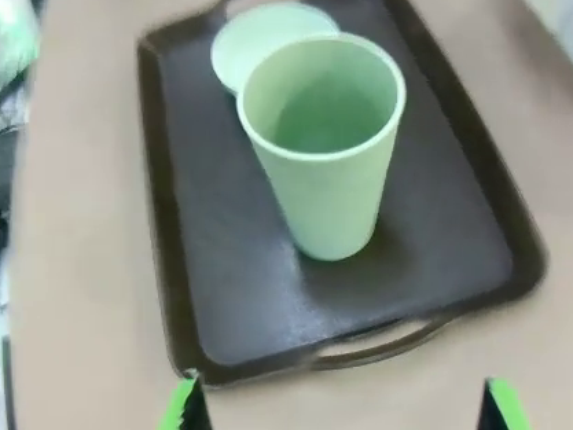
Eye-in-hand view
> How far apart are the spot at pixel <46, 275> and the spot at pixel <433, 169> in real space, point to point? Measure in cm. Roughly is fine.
36
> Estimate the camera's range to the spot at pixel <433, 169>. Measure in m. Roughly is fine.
0.41
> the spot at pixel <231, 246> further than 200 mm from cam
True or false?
true
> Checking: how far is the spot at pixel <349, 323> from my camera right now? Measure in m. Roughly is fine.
0.36
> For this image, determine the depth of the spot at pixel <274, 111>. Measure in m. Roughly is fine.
0.30
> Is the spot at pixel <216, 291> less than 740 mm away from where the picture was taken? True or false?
true
